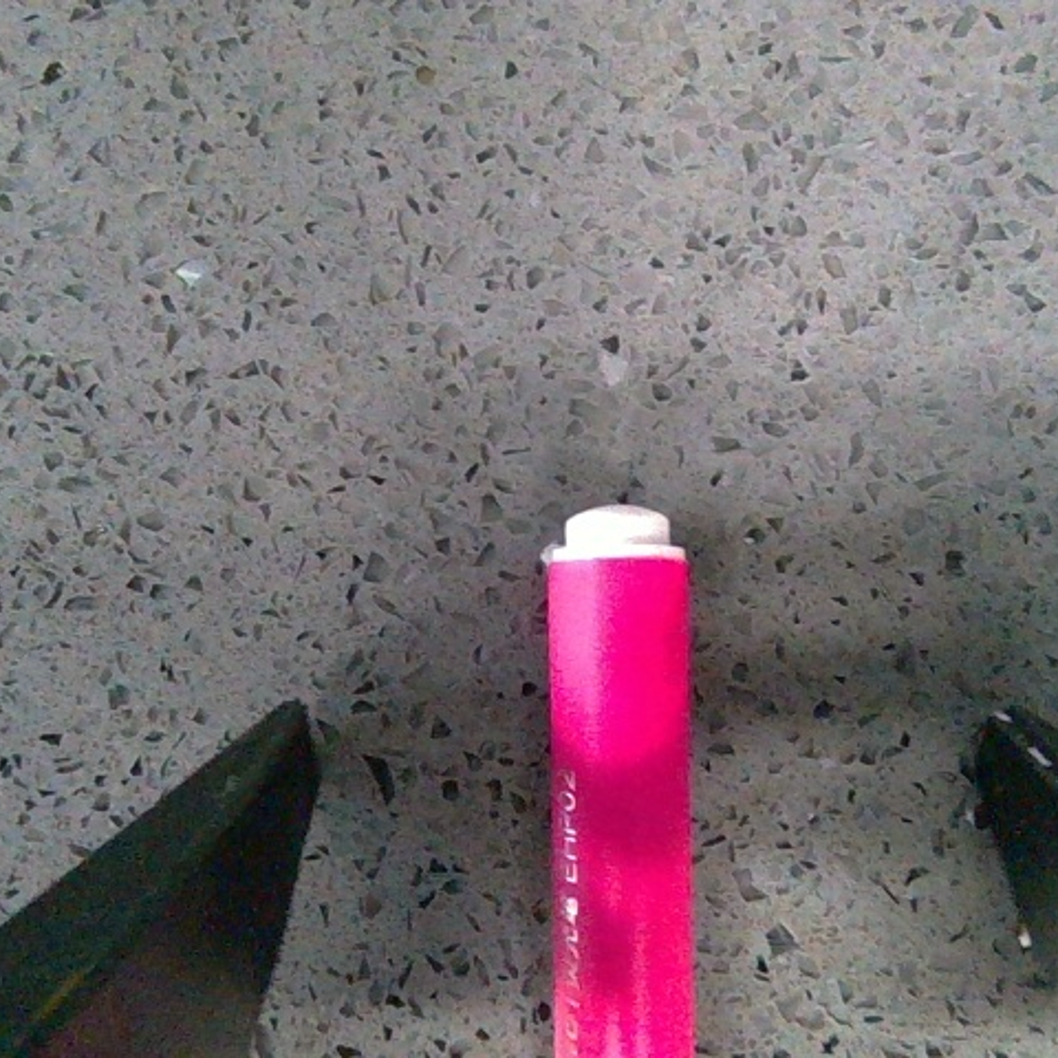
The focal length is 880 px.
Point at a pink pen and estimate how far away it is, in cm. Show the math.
Pixel: (618, 583)
Edge pixels: (552, 783), (689, 781)
Size in pixels = √((689 − 552)² + (783 − 781)²) = 137 px
Real size ≈ 1.4 cm
Depth = focal length × real size ÷ size in pixels = 880 × 1.4 ÷ 137 = 9.0 cm
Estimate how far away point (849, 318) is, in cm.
10.4
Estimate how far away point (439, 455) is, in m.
0.105
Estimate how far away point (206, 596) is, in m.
0.104
